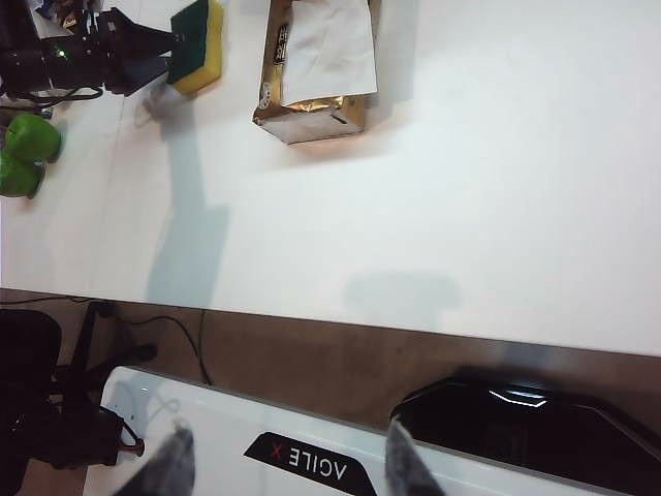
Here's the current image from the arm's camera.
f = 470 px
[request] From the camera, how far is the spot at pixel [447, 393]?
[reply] 1.02 meters
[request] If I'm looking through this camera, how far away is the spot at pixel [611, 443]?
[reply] 0.82 meters
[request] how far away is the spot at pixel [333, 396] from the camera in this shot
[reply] 1.30 meters
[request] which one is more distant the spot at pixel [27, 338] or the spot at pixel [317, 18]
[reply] the spot at pixel [27, 338]
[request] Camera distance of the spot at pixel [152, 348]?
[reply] 1.82 meters
